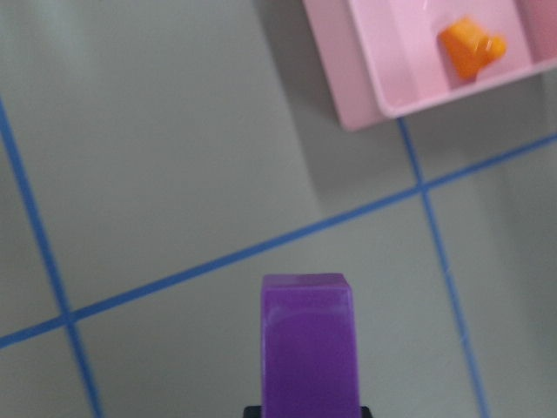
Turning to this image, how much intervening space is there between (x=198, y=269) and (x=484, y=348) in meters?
0.359

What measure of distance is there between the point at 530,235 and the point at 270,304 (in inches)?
19.51

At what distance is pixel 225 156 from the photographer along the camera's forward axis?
1.391 ft

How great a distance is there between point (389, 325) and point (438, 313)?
6.5 cm

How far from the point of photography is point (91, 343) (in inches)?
15.19

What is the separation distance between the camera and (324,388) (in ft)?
0.445

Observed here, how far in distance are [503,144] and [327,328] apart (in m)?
0.475

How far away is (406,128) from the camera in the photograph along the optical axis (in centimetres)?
47.8

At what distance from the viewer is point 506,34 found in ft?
1.700

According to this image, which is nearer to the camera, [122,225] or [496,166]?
[122,225]

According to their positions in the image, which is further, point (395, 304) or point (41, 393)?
point (395, 304)

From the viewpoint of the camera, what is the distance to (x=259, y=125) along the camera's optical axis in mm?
434

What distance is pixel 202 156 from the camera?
0.418m

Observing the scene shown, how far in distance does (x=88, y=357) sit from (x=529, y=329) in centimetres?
51.5

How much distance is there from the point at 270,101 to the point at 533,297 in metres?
0.412

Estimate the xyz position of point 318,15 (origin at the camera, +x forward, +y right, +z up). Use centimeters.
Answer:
(41.8, 4.1, 20.3)

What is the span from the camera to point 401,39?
47.8cm

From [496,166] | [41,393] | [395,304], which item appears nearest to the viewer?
[41,393]

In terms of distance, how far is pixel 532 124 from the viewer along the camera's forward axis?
52.4cm

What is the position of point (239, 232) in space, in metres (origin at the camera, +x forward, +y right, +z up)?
(0.425, -0.041, -0.022)

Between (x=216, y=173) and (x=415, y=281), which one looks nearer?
(x=216, y=173)

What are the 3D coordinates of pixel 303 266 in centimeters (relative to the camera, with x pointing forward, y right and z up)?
(44.0, 2.7, -5.9)

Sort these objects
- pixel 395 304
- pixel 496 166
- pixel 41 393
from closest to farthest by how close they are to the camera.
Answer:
pixel 41 393 < pixel 395 304 < pixel 496 166
